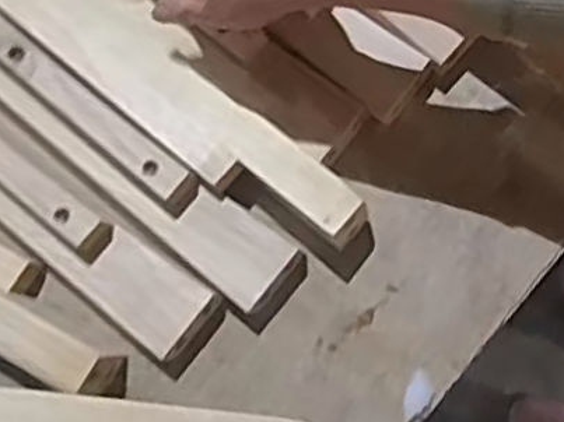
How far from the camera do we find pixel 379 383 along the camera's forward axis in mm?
531

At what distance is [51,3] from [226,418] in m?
0.312

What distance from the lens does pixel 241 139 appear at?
1.705 ft

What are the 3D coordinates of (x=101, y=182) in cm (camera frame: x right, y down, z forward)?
(-10.4, -1.8, 55.0)

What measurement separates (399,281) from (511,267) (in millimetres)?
70

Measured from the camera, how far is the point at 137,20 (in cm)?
55.4

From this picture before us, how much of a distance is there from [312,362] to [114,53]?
0.223 meters

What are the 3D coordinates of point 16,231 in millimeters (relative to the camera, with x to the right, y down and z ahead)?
(-155, 11, 566)

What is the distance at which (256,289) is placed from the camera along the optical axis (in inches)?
20.55

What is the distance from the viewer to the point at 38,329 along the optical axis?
530 millimetres

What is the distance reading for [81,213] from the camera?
1.742ft

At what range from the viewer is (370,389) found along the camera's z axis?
532 millimetres

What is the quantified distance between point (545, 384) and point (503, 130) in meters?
0.862

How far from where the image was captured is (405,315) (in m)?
0.532

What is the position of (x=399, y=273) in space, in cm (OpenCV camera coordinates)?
(7.4, 3.9, 53.6)

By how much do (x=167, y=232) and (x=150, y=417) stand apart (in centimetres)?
19.7

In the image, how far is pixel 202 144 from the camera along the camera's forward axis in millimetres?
524

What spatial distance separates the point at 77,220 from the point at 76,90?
0.259 ft
